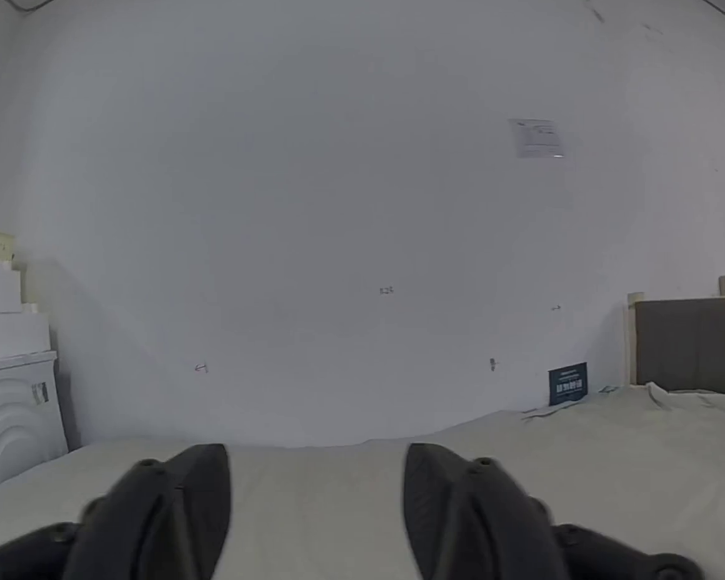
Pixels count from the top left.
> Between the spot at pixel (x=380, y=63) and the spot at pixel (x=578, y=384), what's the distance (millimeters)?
1412
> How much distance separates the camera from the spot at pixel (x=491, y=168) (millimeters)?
1189
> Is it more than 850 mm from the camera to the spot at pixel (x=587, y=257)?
yes
